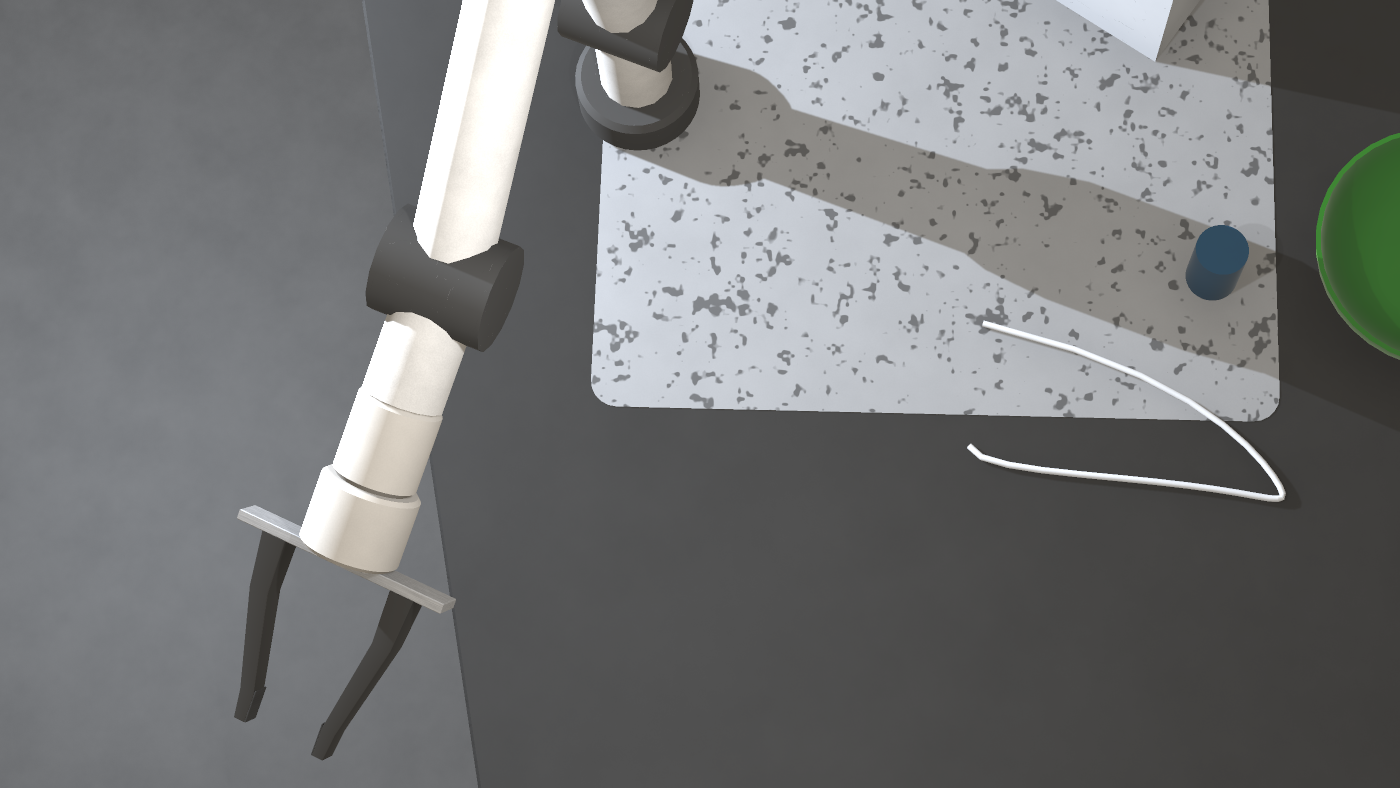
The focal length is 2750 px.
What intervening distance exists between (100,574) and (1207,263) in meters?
1.337

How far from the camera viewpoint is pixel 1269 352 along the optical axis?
5.630 feet

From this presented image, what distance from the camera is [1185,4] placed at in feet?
5.725

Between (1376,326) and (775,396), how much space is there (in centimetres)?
37.5

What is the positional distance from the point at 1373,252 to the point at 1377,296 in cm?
2.9

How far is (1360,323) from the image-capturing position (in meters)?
1.697

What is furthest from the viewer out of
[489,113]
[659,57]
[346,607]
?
[346,607]

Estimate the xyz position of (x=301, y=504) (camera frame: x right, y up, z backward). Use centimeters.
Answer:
(-38.6, -10.7, -266.5)

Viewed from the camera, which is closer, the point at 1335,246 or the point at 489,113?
the point at 489,113

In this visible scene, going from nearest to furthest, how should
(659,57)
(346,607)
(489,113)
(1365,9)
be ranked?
(489,113) < (659,57) < (1365,9) < (346,607)

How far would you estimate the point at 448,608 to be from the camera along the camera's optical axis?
4.857ft

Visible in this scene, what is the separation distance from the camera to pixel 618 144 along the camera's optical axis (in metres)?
1.764

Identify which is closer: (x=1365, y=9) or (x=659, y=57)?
(x=659, y=57)

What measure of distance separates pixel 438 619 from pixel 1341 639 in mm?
1158

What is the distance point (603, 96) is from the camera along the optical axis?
5.729 ft

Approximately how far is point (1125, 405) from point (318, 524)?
52.9 cm

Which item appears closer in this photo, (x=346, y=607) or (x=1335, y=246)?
(x=1335, y=246)

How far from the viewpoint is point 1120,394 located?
5.614 feet

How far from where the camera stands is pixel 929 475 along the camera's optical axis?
5.580ft

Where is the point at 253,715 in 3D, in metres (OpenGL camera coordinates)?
(-0.247, -0.178, -1.522)

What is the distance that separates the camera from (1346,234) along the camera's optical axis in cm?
172.1

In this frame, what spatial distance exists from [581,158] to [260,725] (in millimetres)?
1009

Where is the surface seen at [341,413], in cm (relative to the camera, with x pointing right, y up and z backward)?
(-35.0, -1.9, -269.2)
